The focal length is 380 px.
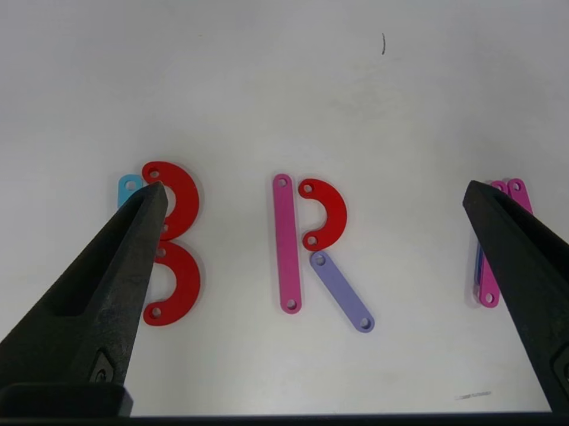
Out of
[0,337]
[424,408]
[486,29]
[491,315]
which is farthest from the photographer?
[486,29]

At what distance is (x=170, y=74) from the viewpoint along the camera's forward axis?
37.2 centimetres

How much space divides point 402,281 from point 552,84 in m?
0.31

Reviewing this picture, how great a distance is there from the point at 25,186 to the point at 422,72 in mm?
409

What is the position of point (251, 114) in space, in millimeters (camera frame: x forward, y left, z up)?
(377, 32, 97)

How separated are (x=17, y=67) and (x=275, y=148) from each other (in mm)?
250

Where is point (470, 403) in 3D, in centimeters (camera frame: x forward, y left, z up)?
(35.5, -17.4, -17.8)

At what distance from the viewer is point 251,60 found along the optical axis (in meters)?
0.39

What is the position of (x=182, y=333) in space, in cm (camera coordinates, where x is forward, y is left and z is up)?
(32.9, 8.7, -10.3)

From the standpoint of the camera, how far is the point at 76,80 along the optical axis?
357 millimetres

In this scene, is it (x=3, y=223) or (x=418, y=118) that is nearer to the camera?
(x=3, y=223)

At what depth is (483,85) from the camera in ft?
1.40

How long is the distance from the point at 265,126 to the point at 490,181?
0.25 metres

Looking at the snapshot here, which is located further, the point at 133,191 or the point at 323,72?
the point at 323,72

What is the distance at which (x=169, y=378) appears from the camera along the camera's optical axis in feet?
1.05

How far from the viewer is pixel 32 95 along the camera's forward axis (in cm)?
34.9

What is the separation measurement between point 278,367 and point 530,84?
1.384ft

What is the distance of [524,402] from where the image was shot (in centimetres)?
36.2

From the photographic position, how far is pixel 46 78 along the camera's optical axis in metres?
0.35

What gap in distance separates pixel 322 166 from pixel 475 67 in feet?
0.74

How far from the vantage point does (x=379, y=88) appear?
0.41 metres

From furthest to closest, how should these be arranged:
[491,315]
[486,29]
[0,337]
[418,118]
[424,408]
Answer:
[486,29]
[418,118]
[491,315]
[424,408]
[0,337]

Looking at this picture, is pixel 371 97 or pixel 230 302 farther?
pixel 371 97
